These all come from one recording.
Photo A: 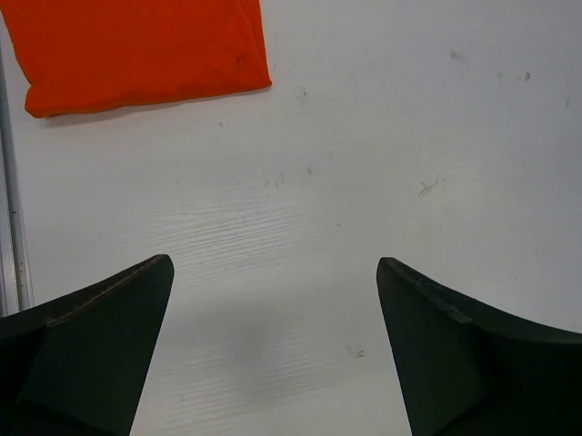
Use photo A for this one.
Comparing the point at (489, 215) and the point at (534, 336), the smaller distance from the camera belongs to the point at (534, 336).
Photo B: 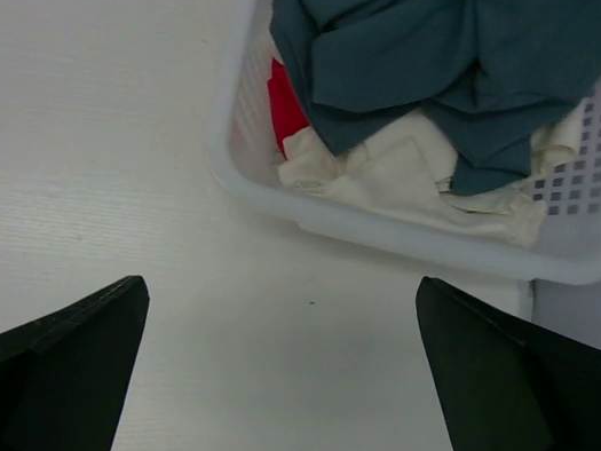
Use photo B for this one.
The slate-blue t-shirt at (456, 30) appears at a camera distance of 273 mm.
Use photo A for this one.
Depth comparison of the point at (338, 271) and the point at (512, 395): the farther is the point at (338, 271).
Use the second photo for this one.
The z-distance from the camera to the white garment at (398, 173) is 310 mm.
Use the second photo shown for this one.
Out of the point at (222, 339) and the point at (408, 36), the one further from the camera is the point at (222, 339).
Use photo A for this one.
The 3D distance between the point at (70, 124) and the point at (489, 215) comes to 448 mm.
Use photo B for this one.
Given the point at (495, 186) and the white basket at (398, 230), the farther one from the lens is the point at (495, 186).
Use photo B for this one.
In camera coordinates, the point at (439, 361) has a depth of 129 mm.
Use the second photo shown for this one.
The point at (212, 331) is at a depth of 328 mm.
